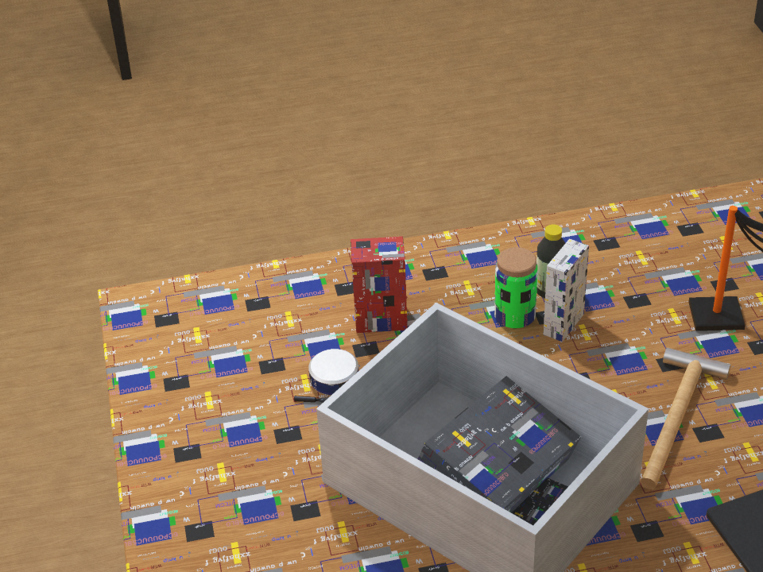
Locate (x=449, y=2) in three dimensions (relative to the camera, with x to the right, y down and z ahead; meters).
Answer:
(0.233, -0.973, 4.870)

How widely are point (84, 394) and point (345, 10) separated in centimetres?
191.2

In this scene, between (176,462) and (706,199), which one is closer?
(176,462)

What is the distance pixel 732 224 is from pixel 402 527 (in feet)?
2.479

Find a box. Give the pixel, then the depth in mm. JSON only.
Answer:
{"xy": [501, 446], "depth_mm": 2180}

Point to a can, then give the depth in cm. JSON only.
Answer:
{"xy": [331, 370], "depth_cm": 240.4}

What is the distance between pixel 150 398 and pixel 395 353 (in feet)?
1.492

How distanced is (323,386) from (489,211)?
1693 mm

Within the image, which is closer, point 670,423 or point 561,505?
point 561,505

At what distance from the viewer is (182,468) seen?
229.8 centimetres

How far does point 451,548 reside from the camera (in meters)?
2.120

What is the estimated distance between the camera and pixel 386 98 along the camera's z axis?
4.444 m

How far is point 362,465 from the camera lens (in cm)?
215.5

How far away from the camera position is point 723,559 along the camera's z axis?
6.956ft

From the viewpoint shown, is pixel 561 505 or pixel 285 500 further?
pixel 285 500

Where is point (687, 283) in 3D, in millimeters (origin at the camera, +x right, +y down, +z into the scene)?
(560, -5, 2590)

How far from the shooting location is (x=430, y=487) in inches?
81.24

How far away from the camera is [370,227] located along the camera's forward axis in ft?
12.995

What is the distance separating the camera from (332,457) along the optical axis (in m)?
2.201
